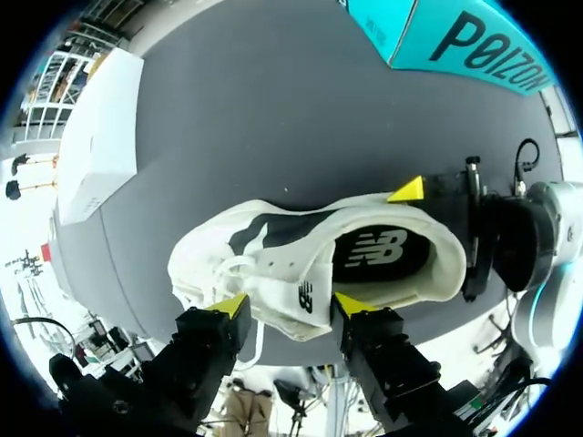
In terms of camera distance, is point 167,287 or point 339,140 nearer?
point 339,140

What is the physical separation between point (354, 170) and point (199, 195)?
18.9 cm

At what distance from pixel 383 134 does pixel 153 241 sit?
1.175ft

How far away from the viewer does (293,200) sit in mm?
205

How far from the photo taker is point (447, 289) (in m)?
0.087

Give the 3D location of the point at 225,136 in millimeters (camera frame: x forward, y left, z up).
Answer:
(205, 80, 105)

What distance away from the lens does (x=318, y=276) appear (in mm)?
106

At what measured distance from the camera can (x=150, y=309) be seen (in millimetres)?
298

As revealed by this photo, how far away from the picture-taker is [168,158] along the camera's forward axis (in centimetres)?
22.5

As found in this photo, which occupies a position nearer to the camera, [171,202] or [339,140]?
[339,140]

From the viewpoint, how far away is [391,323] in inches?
2.83

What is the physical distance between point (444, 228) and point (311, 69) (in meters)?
0.214

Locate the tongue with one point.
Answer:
(305,293)

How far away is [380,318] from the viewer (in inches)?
3.04

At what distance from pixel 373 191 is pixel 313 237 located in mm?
111

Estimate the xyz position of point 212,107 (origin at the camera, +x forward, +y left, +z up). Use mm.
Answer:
(201, 103, 150)

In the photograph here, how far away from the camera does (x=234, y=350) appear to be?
0.260 ft

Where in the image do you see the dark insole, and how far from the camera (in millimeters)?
[378,254], 159 millimeters

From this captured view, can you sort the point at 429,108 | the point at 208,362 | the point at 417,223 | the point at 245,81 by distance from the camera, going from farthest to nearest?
the point at 245,81 → the point at 429,108 → the point at 417,223 → the point at 208,362
